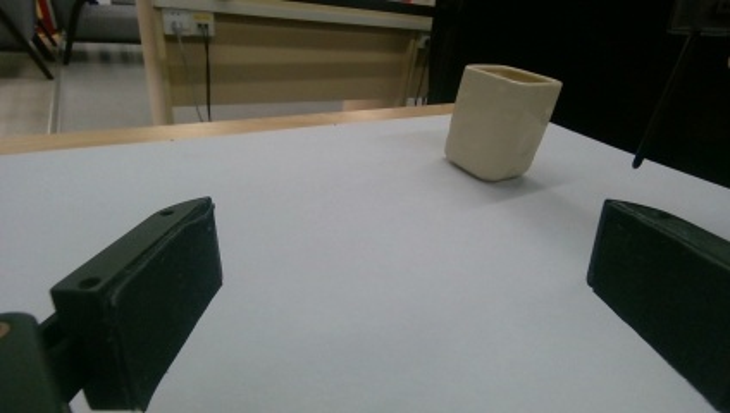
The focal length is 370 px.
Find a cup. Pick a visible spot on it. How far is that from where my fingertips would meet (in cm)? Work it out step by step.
Where the fingertips would meet: pixel (399, 227), depth ≈ 11.2 cm
Cup: pixel (508, 95), depth ≈ 35.4 cm
Forward = object depth - fingertip depth = 35.4 - 11.2 = 24.2 cm
Right of the fingertips ≈ 12.8 cm
Down from the fingertips ≈ -11.2 cm
Total distance = sqrt(forward^2 + right^2 + down^2) = sqrt(24.2^2 + 12.8^2 + (-11.2)^2) = 29.6 cm
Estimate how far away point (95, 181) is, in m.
0.300
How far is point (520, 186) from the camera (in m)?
0.405
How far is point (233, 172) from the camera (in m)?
0.345
